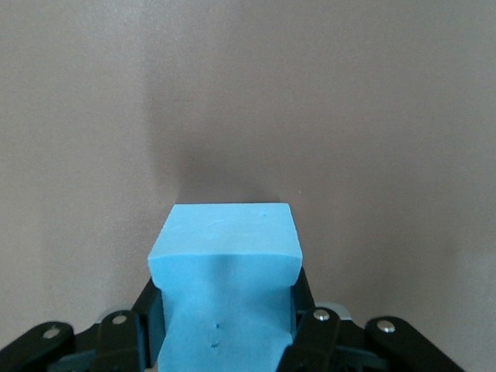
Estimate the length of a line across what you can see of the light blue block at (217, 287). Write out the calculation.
Actual span ≈ 5.1 cm
Edges: (158, 287), (289, 287)
Span in the image = 289 - 158 = 131 px
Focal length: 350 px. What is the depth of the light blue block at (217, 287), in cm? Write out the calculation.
Depth = focal length · actual span / span in the image = 350 · 5.1 / 131 = 13.6 cm
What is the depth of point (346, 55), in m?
0.178
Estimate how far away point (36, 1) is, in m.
0.163
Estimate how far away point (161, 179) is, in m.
0.185
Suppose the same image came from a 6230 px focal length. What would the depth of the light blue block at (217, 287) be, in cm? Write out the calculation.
Depth = focal length · actual span / span in the image = 6230 · 5.1 / 131 = 242.5 cm
